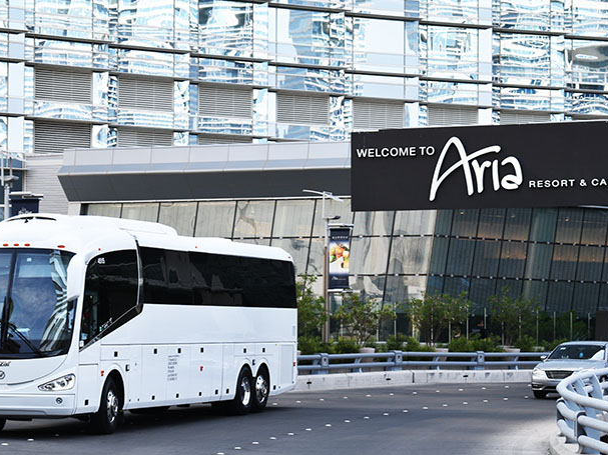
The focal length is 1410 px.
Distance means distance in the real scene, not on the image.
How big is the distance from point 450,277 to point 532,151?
38.0 metres

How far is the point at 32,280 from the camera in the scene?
920 inches

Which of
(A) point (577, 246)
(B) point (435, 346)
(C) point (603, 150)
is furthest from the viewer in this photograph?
(A) point (577, 246)

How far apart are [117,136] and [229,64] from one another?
728 cm

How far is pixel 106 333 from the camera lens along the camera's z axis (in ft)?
78.7

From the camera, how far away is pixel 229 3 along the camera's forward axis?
74.5 m

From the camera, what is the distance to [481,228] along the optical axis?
68805 millimetres

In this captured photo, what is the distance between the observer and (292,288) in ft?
108

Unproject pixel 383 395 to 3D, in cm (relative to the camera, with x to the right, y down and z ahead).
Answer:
(222, 472, 3945)

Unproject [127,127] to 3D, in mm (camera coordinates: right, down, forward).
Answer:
(-9061, -5148, 72235)

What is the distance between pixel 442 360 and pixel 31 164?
79.0ft

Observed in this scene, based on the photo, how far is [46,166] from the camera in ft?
221

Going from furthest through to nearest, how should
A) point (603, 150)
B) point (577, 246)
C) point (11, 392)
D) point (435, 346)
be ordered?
point (577, 246) > point (435, 346) > point (603, 150) > point (11, 392)

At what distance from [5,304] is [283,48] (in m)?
54.6

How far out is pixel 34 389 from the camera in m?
22.9

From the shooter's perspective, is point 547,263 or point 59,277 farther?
point 547,263

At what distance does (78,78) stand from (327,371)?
1162 inches

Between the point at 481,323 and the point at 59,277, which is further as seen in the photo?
the point at 481,323

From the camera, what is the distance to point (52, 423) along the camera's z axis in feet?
89.7

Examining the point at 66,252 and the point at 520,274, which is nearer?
the point at 66,252

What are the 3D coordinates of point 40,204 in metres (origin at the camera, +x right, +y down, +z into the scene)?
(-13.12, -1.15, 69.93)

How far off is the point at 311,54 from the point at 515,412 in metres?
46.8

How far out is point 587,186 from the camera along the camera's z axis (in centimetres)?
2885
